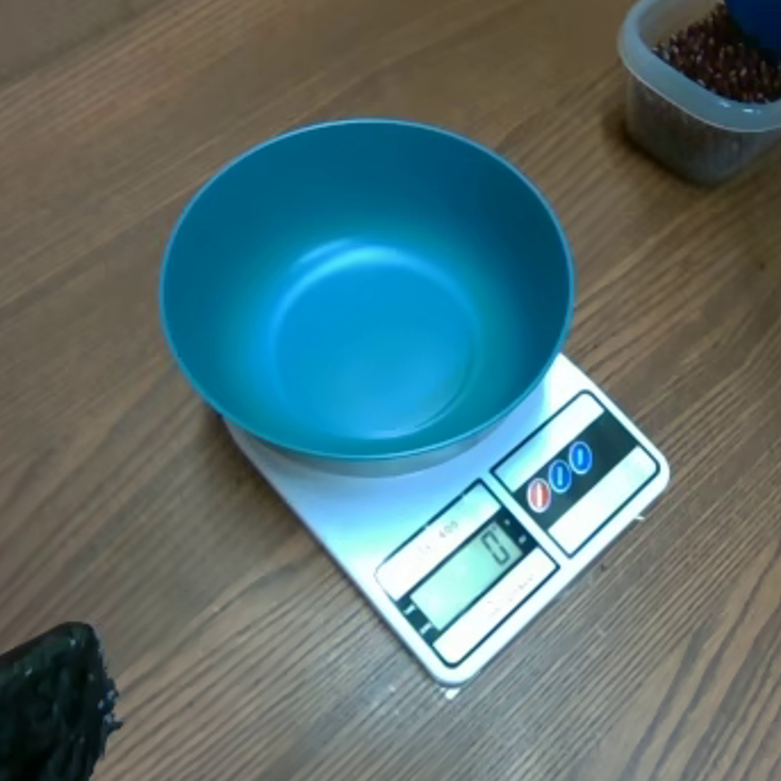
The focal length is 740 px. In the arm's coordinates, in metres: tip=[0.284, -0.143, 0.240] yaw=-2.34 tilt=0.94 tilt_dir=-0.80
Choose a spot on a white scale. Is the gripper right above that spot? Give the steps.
White scale: at (461, 540)
Spot straight below the gripper: (438, 756)
Gap right in the picture ≈ 0.007 m
Gap up in the picture ≈ 0.089 m
Picture right, in the arm's axes = (cos(yaw), sin(yaw)) = (cos(-2.34), sin(-2.34)) = (-0.696, -0.718)
Picture up, in the arm's axes = (-sin(yaw), cos(yaw)) = (0.718, -0.696)
Move = gap right × picture right + gap up × picture up = 0.007 × (-0.696, -0.718) + 0.089 × (0.718, -0.696) = (0.059, -0.067) m
New position = tip + move = (0.284, -0.143) + (0.059, -0.067) = (0.343, -0.210) m
Distance to move = √(0.059² + (-0.067)²) = 0.089 m
Lined up (within 0.02 m)? 0.089 ≥ 0.02, so no
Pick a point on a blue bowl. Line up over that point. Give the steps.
Blue bowl: at (370, 269)
Spot straight below the gripper: (438, 756)
Gap right in the picture ≈ -0.043 m
Gap up in the picture ≈ 0.220 m
Picture right, in the arm's axes = (cos(yaw), sin(yaw)) = (cos(-2.34), sin(-2.34)) = (-0.696, -0.718)
Picture up, in the arm's axes = (-sin(yaw), cos(yaw)) = (0.718, -0.696)
Move = gap right × picture right + gap up × picture up = -0.043 × (-0.696, -0.718) + 0.220 × (0.718, -0.696) = (0.188, -0.122) m
New position = tip + move = (0.284, -0.143) + (0.188, -0.122) = (0.472, -0.265) m
Distance to move = √(0.188² + (-0.122)²) = 0.224 m
Lined up to begin with (within 0.02 m)? 0.224 ≥ 0.02, so no
